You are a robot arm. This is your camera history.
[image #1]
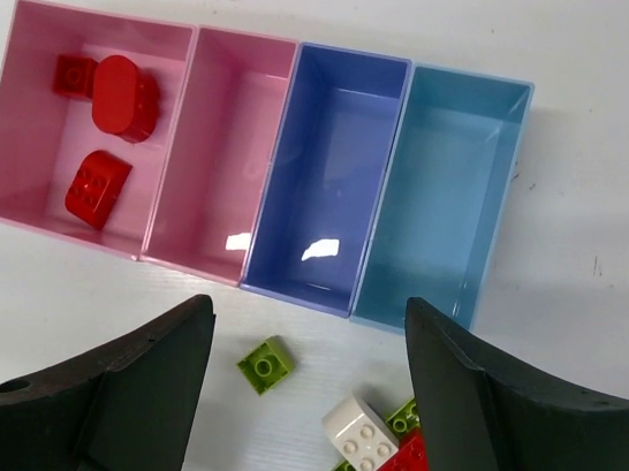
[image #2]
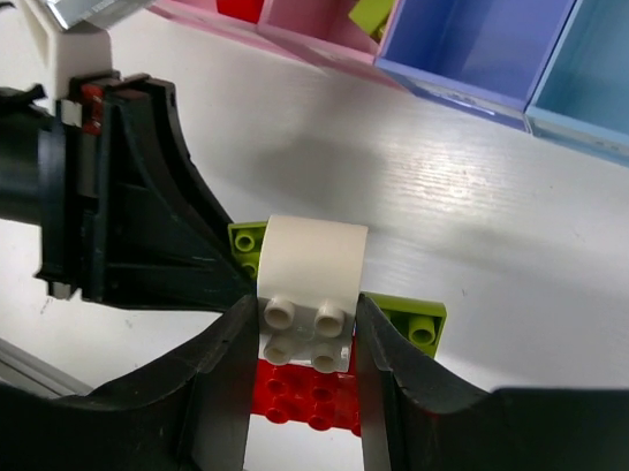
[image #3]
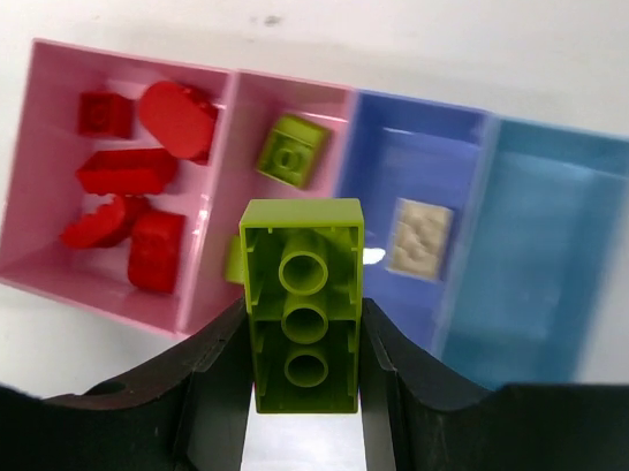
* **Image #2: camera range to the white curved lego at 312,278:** 136 millimetres.
